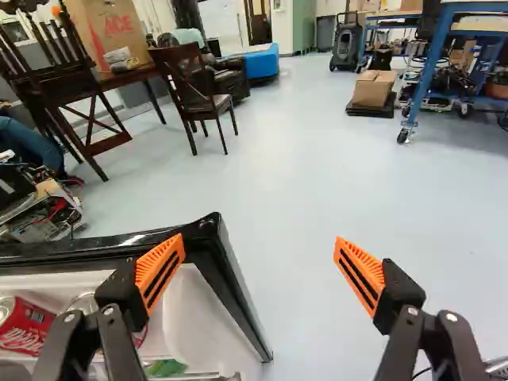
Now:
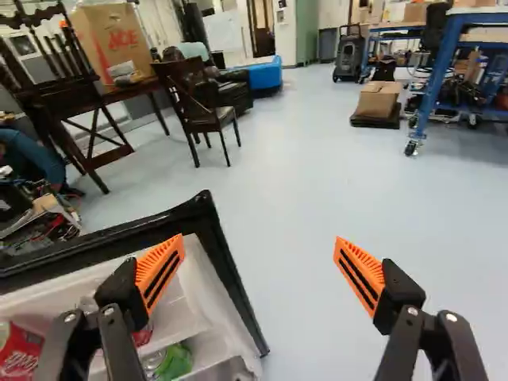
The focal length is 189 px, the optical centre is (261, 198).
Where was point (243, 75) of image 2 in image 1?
[239, 63]
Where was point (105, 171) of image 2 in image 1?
[103, 159]
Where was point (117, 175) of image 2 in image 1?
[115, 162]
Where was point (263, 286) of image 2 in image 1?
[260, 263]
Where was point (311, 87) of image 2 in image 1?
[308, 76]
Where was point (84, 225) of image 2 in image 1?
[86, 210]
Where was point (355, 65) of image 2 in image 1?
[352, 54]
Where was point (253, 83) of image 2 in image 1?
[250, 71]
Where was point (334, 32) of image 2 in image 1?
[332, 20]
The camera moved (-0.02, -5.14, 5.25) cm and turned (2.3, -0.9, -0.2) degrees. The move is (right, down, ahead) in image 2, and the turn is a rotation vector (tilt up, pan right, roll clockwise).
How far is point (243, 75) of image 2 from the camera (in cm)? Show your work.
Same point in image 1: (239, 63)
Lens distortion: small
With the camera's turn undone = (239, 63) rotated by (-2.3, 0.9, 0.2) degrees = (243, 74)
Shift in y = 74 - 75 = -1 px, too small to triangulate
Depth by eye: about 277.5 cm
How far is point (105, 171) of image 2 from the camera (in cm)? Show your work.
Same point in image 1: (103, 159)
Lens distortion: small
With the camera's turn undone = (103, 159) rotated by (-2.3, 0.9, 0.2) degrees = (109, 167)
Shift in x = 109 - 105 = 4 px, too small to triangulate
Depth by eye: about 213.7 cm
